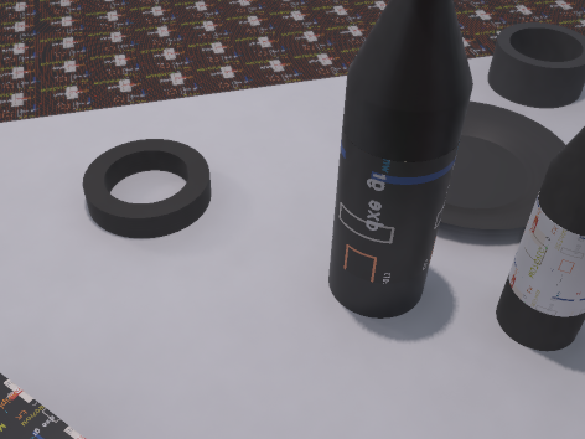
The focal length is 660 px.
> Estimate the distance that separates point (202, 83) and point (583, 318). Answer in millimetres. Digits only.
1754
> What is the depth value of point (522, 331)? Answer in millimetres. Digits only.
488
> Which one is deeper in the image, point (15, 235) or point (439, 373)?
point (15, 235)
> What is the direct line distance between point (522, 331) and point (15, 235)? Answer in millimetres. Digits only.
421
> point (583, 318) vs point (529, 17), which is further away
point (529, 17)
